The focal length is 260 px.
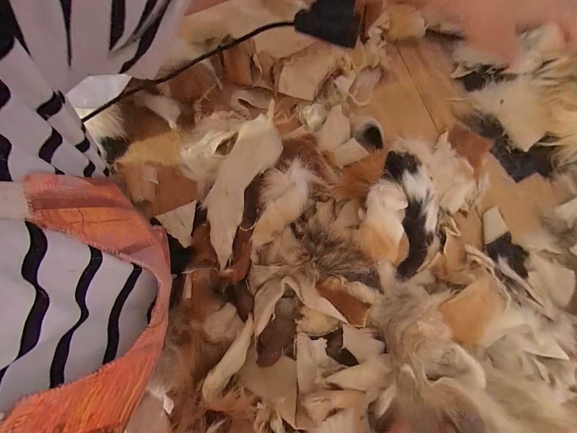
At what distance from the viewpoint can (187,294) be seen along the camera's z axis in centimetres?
37.0

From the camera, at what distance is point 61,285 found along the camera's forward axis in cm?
19.9

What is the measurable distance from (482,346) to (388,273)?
16.9 centimetres

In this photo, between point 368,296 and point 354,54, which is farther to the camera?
point 354,54

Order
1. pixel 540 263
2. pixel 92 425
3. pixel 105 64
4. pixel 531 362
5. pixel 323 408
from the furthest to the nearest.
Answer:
pixel 540 263 → pixel 531 362 → pixel 323 408 → pixel 105 64 → pixel 92 425

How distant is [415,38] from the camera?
0.495m

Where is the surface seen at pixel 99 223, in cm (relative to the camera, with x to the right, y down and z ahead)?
(-17.2, 0.7, 23.6)

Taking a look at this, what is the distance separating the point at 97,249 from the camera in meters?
0.221

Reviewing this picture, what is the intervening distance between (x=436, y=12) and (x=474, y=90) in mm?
156

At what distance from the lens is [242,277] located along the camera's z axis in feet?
1.183

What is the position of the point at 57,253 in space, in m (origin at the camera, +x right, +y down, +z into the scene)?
(-0.175, 0.028, 0.196)

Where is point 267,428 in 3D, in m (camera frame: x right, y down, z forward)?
(-0.023, 0.232, 0.284)

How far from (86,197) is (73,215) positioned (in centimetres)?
2.5

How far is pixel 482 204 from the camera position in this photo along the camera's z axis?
1.479 feet

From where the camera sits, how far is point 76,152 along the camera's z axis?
0.742 feet

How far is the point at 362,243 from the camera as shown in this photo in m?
0.326

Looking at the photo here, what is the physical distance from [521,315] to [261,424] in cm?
32.6

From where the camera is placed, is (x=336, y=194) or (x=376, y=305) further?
(x=336, y=194)

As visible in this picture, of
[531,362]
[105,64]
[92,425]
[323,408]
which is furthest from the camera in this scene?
[531,362]

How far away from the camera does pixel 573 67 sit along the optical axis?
42.9 cm

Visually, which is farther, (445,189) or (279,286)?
(445,189)

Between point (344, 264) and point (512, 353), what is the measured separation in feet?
0.857

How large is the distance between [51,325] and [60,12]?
22.1 cm
